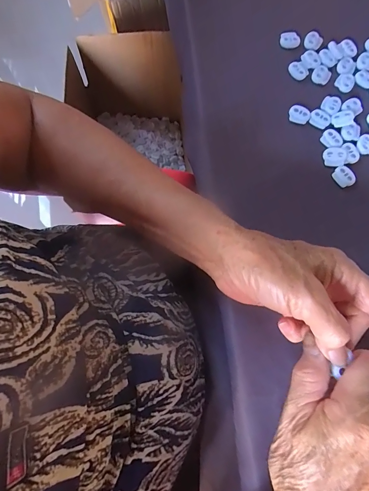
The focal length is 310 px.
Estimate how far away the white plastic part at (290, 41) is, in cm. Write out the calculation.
Edge pixels: (279, 40), (300, 40)
Real size ≈ 2.4 cm
Apparent size = 300 − 279 = 21 px
Depth = focal length × real size ÷ apparent size = 310 × 2.4 ÷ 21 = 35.4 cm
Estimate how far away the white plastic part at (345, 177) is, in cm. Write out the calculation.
Edge pixels: (336, 168), (351, 185)
Real size ≈ 2.4 cm
Apparent size = √((351 − 336)² + (185 − 168)²) = 23 px
Depth = focal length × real size ÷ apparent size = 310 × 2.4 ÷ 23 = 32.3 cm
